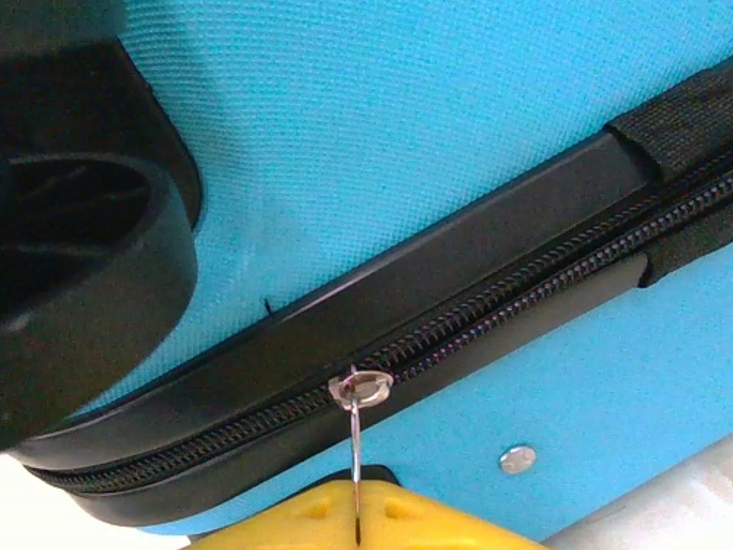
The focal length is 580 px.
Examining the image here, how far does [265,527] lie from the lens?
0.07m

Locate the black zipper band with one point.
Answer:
(543,296)

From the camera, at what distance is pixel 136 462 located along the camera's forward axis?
4.30 inches

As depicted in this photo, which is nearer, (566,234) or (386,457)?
(566,234)

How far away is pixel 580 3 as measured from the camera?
0.10m

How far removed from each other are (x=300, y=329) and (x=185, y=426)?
0.094ft

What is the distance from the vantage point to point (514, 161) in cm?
10.6

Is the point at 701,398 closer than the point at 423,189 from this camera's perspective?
No

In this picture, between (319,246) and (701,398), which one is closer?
(319,246)

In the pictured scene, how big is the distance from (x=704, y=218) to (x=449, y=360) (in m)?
0.06

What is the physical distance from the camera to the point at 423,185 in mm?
103

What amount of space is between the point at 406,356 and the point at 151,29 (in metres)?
0.07

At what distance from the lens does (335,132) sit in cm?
9.5

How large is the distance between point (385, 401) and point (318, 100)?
5.9 cm

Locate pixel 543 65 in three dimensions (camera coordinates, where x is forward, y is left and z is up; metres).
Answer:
(0.099, -0.030, 0.035)

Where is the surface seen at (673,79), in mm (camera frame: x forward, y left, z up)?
(107, -56, 36)

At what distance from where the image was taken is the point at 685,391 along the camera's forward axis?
163 millimetres

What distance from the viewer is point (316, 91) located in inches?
3.59
